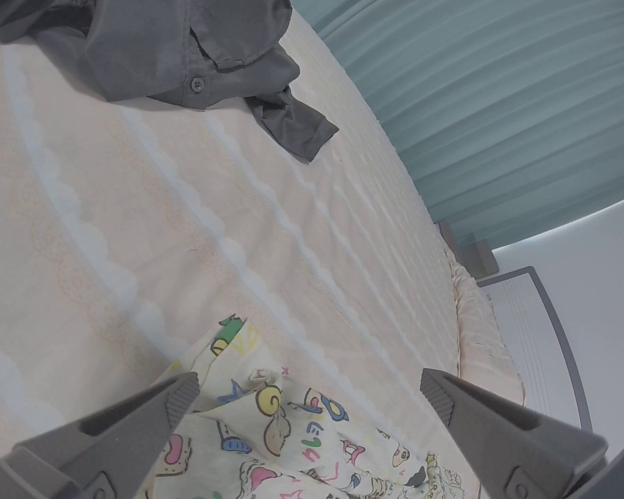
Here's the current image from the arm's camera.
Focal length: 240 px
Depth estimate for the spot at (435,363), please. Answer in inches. Around 18.1 inches.
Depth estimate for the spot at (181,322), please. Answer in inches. Around 5.1 inches.
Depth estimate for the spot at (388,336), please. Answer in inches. Around 12.7 inches.
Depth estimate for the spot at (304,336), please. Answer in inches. Around 7.9 inches.
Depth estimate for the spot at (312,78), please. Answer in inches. Around 19.3 inches.
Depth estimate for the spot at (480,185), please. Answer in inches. Around 49.9 inches.
